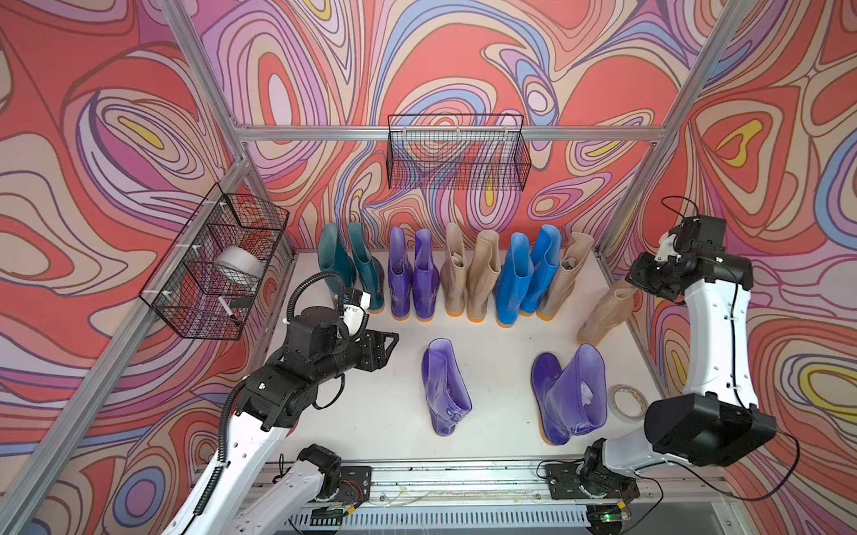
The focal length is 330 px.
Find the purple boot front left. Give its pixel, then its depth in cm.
(451, 400), 60.6 cm
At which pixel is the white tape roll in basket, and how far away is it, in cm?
(235, 257), 75.6 cm
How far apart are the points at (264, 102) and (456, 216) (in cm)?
65.6
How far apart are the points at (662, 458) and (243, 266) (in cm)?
87.5
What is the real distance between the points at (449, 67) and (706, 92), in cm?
62.9
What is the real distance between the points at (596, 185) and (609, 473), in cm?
83.0
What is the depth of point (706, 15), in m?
0.732
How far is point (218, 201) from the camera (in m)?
0.802
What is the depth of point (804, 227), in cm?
58.5
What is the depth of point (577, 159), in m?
1.009
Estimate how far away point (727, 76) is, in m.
0.743
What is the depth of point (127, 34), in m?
0.604
